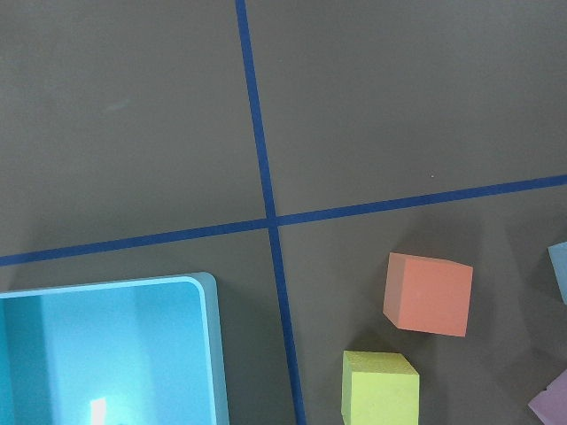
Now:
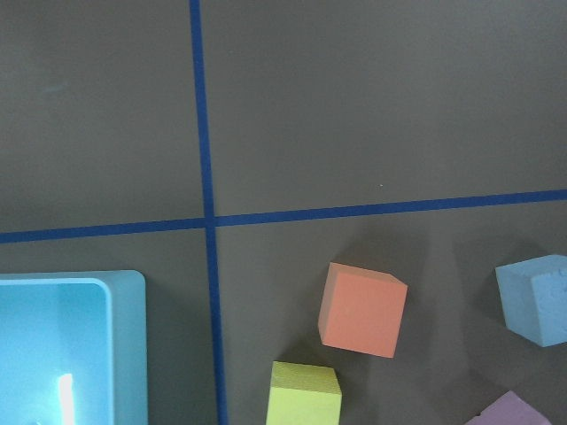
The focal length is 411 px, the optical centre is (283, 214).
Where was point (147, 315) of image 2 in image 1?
[219, 316]
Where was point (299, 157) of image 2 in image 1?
[352, 154]
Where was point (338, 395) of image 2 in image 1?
[416, 375]
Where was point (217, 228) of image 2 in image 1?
[280, 228]
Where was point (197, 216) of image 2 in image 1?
[259, 217]
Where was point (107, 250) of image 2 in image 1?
[177, 255]
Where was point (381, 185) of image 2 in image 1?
[433, 175]
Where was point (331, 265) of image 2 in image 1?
[391, 255]
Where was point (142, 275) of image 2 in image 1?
[213, 276]
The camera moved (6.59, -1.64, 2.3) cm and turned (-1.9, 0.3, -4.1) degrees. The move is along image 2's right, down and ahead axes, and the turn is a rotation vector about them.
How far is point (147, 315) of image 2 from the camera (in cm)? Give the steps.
In image 1: (219, 316)
Lens distortion: small
Without the rotation = (219, 316) rotated by (1.9, -0.3, 4.1) degrees = (211, 297)
Shift in x = 211 − 147 = 64 px
Pixels from centre = 211 − 283 = -72 px
Depth = (focal length × move right − pixels from centre × move ahead) / shift = (411 × 6.59 − (-72) × 2.3) / 64 = (2708.49 − (-165.6)) / 64 = 2874.09 / 64 = 44.9 cm
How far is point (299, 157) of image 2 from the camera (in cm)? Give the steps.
In image 1: (352, 154)
Lens distortion: small
Without the rotation = (352, 154) rotated by (1.9, -0.3, 4.1) degrees = (355, 145)
Shift in x = 355 − 299 = 56 px
Pixels from centre = 355 − 283 = 72 px
Depth = (focal length × move right − pixels from centre × move ahead) / shift = (411 × 6.59 − 72 × 2.3) / 56 = (2708.49 − 165.6) / 56 = 2542.89 / 56 = 45.4 cm
